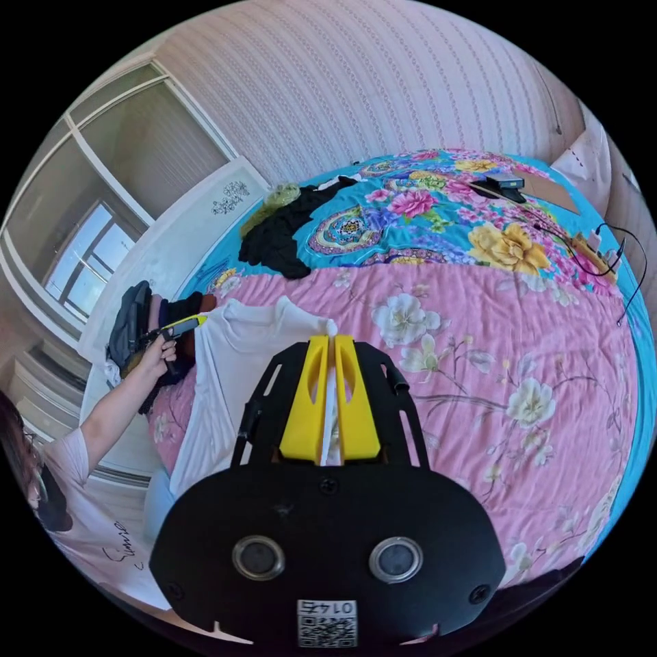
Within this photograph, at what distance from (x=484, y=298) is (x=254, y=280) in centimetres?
63.9

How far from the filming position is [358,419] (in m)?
0.069

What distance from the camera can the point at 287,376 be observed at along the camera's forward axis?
8.8 cm

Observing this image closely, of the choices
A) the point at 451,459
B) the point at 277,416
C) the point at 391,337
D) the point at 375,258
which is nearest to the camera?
the point at 277,416

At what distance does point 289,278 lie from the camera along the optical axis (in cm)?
53.3

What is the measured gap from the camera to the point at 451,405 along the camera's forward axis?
0.742 feet

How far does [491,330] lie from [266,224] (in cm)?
90.1

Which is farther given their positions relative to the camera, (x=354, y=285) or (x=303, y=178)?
(x=303, y=178)

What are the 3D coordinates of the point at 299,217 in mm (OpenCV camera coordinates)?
(-124, -491, 713)

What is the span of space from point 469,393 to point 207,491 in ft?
0.978

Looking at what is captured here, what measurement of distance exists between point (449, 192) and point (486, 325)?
1.637 ft

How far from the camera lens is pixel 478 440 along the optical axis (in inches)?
7.41

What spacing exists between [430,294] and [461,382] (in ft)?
0.555

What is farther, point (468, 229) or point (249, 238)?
point (249, 238)

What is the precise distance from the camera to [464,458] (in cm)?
18.7

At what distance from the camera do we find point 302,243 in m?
0.614

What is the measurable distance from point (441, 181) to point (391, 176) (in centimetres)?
23.6

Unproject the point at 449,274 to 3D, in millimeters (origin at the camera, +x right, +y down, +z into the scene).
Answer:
(239, -122, 327)

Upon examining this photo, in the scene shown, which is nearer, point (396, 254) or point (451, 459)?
point (451, 459)

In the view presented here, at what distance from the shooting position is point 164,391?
1.870 ft

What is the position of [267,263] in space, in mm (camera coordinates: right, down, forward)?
(-223, -262, 645)

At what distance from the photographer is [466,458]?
0.609 feet

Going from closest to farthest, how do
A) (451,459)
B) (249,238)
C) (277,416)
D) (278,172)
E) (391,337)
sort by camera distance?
(277,416) < (451,459) < (391,337) < (249,238) < (278,172)
